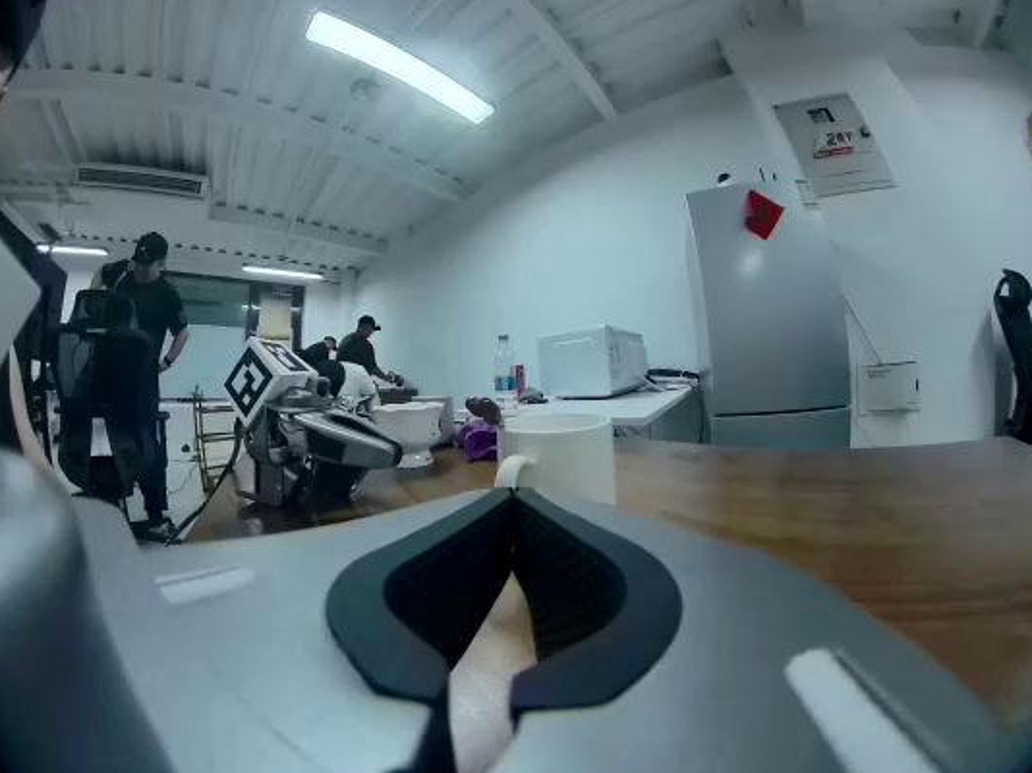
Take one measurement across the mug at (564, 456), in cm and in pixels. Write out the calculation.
Actual size ≈ 7.0 cm
Edges: (499, 451), (613, 460)
Apparent size = √((613 − 499)² + (460 − 451)²) = 114 px
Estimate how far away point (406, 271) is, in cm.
334.1
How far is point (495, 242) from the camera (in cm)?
243.0
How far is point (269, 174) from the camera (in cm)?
215.9
